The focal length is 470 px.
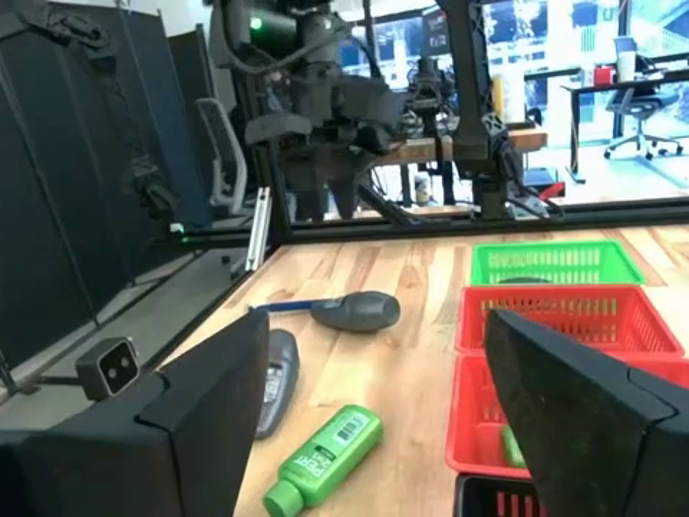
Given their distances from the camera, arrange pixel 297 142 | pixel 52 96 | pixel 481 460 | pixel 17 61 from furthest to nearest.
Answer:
pixel 52 96
pixel 17 61
pixel 297 142
pixel 481 460

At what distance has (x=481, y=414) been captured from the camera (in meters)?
0.352

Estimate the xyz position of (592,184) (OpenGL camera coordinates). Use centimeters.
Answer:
(196.7, 58.8, -370.0)

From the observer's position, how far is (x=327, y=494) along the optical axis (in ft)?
1.003

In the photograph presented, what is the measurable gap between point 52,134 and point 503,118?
234.9 cm

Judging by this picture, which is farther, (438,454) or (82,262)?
(82,262)

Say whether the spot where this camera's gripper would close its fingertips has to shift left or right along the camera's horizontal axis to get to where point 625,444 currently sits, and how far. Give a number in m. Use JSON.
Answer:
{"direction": "right", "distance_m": 0.031}

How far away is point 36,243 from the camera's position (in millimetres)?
2423

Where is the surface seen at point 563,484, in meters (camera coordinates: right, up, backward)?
(0.040, -0.041, -0.085)

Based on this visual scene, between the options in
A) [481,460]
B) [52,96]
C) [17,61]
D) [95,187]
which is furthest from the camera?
[95,187]

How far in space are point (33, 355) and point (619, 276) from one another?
8.876 ft

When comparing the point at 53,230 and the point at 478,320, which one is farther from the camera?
the point at 53,230

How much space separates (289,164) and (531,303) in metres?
0.265

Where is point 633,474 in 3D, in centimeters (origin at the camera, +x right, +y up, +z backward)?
(4.2, -3.1, -6.7)

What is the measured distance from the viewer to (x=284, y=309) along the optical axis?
1.897ft

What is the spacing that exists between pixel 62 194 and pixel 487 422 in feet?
9.364

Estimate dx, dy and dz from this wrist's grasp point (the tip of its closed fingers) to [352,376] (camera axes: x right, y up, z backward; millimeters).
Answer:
(-3, -93, -330)

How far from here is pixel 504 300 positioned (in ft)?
1.447

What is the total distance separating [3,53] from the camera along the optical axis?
2.302m

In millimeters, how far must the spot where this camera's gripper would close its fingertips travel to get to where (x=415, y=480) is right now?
250

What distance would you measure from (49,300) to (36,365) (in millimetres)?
345

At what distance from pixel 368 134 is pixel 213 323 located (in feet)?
0.984

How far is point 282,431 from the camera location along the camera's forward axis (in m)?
0.382

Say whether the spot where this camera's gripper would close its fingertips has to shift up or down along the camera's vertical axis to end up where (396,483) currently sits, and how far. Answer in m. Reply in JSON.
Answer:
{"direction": "down", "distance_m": 0.134}

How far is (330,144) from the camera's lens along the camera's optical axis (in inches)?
17.99

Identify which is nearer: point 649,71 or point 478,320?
point 478,320

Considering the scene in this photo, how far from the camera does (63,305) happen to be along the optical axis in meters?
2.575
